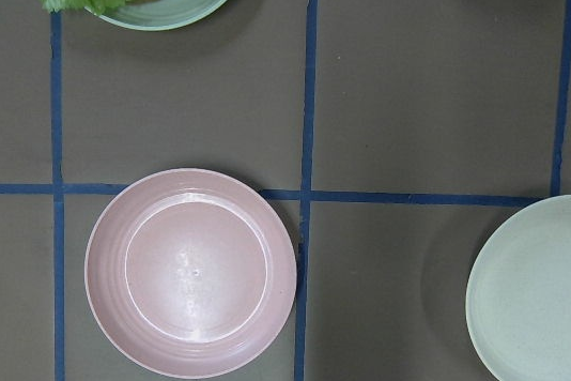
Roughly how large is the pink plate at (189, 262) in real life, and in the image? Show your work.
Physical size: about 20.5 cm
Edge pixels: (85, 273), (295, 273)
Size in pixels = 295 - 85 = 210 px
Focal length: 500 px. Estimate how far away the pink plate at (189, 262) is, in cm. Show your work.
Depth = focal length * physical size / size in pixels = 500 * 20.5 / 210 = 48.8 cm
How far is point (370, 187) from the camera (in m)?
0.488
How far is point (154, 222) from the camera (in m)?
0.490
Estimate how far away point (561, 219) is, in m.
0.478
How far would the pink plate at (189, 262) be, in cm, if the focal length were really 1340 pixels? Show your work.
Depth = focal length * physical size / size in pixels = 1340 * 20.5 / 210 = 130.8 cm
